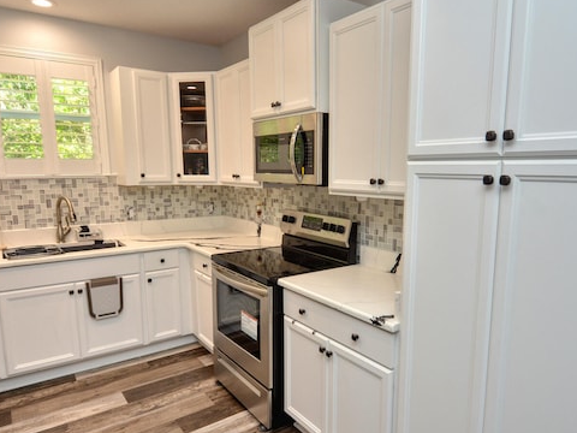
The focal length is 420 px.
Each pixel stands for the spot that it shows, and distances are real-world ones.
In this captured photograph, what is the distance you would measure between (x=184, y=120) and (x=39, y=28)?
1.20m

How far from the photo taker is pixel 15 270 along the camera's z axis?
281 centimetres

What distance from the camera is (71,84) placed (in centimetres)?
344

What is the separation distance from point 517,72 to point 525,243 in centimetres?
48

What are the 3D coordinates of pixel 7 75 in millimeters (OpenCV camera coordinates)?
(-2033, -1022, 3217)

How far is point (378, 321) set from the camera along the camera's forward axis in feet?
5.35

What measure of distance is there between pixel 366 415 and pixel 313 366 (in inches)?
14.8

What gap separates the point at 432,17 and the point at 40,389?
10.7 ft

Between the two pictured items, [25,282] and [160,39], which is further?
[160,39]

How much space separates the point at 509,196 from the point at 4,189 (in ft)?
11.4

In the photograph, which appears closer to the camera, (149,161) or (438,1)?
(438,1)

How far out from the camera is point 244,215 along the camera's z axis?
390cm

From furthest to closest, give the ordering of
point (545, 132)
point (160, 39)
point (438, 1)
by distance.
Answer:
1. point (160, 39)
2. point (438, 1)
3. point (545, 132)

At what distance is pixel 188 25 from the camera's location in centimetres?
346

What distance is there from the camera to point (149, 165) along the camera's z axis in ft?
11.6

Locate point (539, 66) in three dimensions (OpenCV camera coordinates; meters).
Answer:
(0.68, -0.41, 1.11)

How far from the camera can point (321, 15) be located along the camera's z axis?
2.25 metres

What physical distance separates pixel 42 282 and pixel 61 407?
820 mm

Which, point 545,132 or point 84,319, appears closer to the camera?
point 545,132

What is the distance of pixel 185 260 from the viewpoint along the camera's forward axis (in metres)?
3.41

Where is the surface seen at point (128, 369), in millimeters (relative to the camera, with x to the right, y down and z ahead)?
(-1199, 1153, 3179)

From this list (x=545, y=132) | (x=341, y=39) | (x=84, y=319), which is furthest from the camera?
(x=84, y=319)

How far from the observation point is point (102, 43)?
3.53 m
